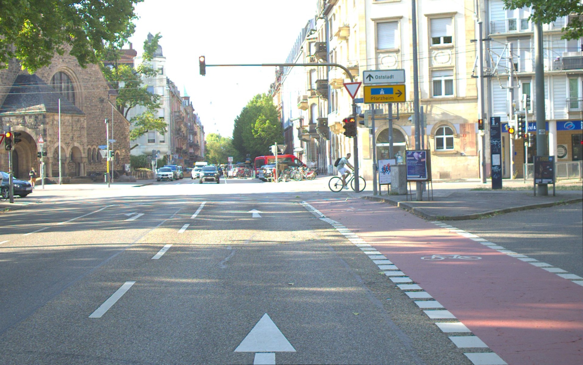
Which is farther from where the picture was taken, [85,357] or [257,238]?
[257,238]

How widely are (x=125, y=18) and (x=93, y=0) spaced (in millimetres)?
3548

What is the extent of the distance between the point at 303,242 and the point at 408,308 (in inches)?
320

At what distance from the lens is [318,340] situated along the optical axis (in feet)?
28.5

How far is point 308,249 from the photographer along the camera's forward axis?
1708cm

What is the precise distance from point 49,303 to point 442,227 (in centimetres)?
1193

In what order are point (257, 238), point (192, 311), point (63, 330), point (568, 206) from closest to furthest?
point (63, 330)
point (192, 311)
point (257, 238)
point (568, 206)

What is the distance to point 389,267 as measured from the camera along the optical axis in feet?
46.4

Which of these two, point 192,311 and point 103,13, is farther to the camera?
point 103,13

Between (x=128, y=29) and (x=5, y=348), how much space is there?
38641 millimetres

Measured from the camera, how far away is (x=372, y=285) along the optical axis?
12.2 metres

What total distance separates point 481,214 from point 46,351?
17.5m

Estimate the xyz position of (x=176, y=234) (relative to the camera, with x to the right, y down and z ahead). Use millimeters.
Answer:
(-2259, 1110, 20806)

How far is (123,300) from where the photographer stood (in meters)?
11.0

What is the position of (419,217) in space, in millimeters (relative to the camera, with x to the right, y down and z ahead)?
(3096, 917, 24813)

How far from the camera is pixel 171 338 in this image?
8715 mm

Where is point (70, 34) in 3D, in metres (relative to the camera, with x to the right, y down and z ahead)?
(-10.11, -6.60, 48.03)

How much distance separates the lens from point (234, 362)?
7797 millimetres

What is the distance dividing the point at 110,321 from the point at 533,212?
17.9m

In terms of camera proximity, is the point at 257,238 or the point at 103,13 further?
the point at 103,13

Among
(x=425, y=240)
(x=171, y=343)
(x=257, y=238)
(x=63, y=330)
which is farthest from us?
(x=257, y=238)

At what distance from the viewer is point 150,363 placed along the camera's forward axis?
7.80m

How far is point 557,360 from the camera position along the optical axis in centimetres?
786
